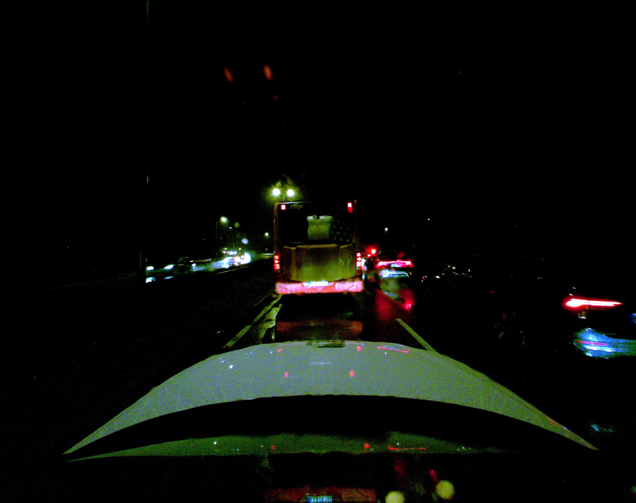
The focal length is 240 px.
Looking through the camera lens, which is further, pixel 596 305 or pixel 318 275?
pixel 318 275

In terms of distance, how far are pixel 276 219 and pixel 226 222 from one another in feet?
207

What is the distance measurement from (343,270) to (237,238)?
220 ft

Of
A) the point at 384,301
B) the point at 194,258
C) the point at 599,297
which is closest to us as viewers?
the point at 599,297

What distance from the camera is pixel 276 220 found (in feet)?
21.9

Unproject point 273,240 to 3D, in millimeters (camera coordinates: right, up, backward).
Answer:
(-1369, 263, -6611)

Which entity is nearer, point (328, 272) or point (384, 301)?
point (328, 272)

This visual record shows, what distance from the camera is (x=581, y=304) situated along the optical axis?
283 cm

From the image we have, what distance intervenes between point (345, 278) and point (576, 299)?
452 centimetres

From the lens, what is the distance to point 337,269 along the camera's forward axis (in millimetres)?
6629

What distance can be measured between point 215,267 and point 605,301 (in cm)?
1008

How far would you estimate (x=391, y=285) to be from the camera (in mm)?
9601

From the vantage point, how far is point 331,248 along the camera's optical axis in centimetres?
667

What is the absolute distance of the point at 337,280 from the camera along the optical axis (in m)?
6.65

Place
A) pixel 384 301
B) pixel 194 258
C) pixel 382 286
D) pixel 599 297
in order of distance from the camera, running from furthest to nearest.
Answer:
pixel 194 258, pixel 382 286, pixel 384 301, pixel 599 297

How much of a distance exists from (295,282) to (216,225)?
176 ft

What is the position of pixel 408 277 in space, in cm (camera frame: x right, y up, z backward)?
(401, -125, -1114)

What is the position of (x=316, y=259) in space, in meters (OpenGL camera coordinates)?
(-0.17, -0.27, -6.65)

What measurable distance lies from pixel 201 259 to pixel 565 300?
1676 inches

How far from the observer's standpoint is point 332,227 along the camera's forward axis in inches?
263

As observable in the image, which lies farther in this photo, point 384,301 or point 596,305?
point 384,301

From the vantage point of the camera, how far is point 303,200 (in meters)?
6.71

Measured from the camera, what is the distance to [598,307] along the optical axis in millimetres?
2764
